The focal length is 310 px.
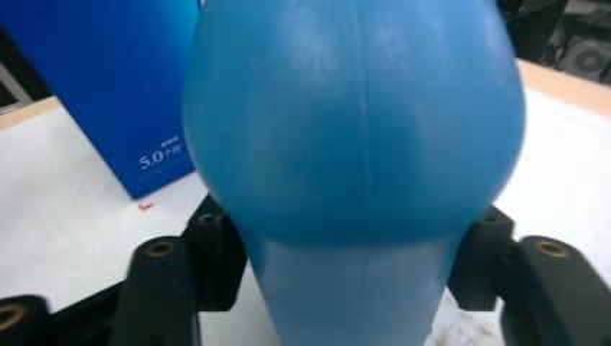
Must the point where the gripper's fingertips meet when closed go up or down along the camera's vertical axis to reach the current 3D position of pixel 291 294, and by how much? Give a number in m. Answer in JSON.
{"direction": "down", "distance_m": 0.021}

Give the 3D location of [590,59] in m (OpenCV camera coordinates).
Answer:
(1.016, -0.402, 1.110)

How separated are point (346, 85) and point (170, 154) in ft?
0.743

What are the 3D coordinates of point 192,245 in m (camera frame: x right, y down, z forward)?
(-0.027, 0.017, 0.074)

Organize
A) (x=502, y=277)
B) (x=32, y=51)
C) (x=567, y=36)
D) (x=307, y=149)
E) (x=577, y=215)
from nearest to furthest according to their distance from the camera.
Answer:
(x=307, y=149)
(x=502, y=277)
(x=32, y=51)
(x=577, y=215)
(x=567, y=36)

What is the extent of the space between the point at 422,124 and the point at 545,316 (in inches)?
1.52

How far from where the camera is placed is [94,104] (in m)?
0.192

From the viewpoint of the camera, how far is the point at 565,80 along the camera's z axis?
0.326 meters

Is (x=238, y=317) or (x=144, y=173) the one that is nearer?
(x=238, y=317)

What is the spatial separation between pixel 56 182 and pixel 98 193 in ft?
0.163

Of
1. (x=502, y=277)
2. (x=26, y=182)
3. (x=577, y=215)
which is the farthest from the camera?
(x=26, y=182)

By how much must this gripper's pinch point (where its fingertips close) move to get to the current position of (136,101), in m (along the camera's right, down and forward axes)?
(-0.120, -0.053, 0.093)

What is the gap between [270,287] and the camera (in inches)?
2.95

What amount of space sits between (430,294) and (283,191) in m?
0.048

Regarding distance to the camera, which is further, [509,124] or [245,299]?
[245,299]

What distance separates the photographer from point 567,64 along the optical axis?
1.160 meters

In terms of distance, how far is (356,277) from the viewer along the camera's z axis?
6.2 centimetres

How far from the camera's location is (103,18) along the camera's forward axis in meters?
0.170

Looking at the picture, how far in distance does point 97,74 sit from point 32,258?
5.56 inches

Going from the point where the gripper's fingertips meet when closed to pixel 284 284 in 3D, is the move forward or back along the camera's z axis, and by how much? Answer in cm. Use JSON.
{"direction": "back", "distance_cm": 4.3}

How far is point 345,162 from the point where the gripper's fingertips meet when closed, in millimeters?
64

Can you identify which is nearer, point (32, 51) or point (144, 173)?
point (32, 51)

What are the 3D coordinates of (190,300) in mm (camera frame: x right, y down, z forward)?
(-19, 22, 53)

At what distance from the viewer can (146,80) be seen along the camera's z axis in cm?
20.2

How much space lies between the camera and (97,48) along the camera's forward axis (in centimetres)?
17.6

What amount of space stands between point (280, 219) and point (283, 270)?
0.055 ft

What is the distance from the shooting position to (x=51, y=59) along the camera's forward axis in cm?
16.7
